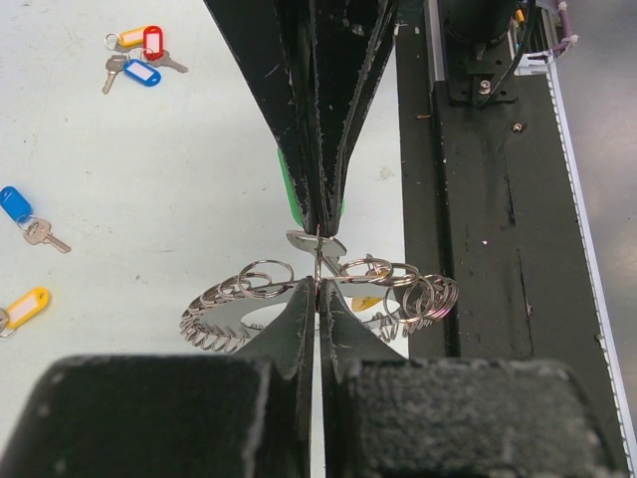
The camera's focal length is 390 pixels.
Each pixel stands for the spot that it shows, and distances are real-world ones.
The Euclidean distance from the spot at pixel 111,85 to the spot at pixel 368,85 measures 43.7 centimetres.
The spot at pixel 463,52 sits 42.2 centimetres from the camera.
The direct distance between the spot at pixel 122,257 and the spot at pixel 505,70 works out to 43.6 centimetres.
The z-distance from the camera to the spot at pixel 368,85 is 11.2 centimetres.
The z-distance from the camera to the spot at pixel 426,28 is 45.8 centimetres.
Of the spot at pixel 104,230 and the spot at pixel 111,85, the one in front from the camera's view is the spot at pixel 104,230.
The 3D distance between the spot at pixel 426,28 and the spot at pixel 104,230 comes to 42.3 centimetres.
